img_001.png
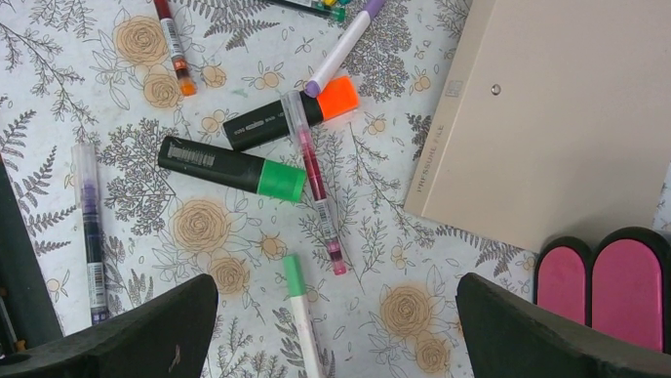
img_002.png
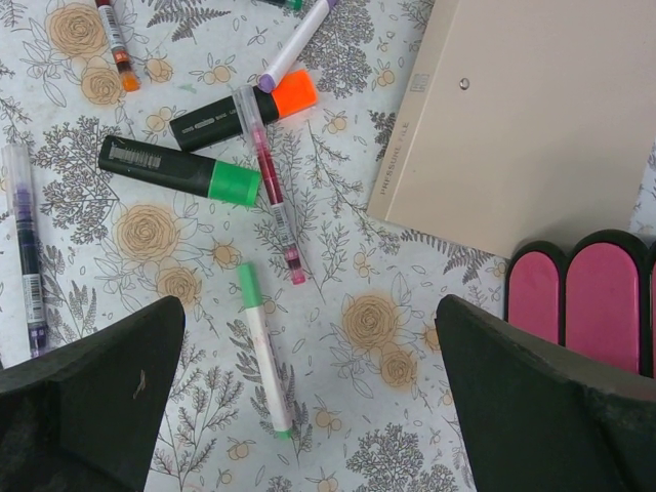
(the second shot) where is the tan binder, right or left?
Right.

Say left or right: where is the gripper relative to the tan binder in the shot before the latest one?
Left.

